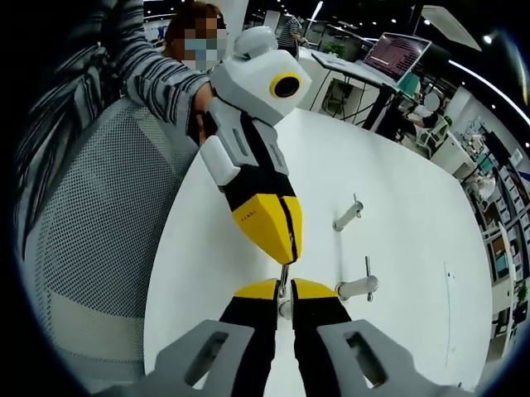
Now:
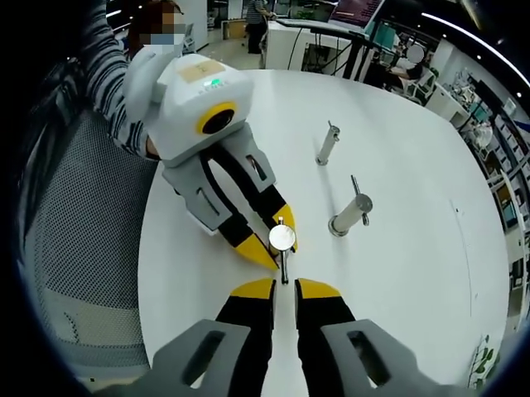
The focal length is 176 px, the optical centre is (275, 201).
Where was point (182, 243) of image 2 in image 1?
[198, 287]
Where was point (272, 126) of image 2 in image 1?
[296, 180]
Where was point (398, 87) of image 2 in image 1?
[412, 134]
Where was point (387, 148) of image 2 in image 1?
[397, 214]
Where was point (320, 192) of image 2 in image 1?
[331, 257]
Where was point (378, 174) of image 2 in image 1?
[384, 243]
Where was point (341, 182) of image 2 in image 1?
[351, 249]
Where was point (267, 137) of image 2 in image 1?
hidden
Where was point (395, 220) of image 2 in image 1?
[391, 286]
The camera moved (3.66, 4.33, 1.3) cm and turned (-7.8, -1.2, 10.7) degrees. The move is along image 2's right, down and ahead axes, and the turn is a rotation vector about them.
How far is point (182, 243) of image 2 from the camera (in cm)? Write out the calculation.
Match in image 1: (198, 287)
Lens distortion: too large to triangulate
Depth ≈ 17.7 cm
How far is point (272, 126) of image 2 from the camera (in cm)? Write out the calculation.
Match in image 1: (296, 180)
Lens distortion: too large to triangulate
Depth ≈ 27.3 cm
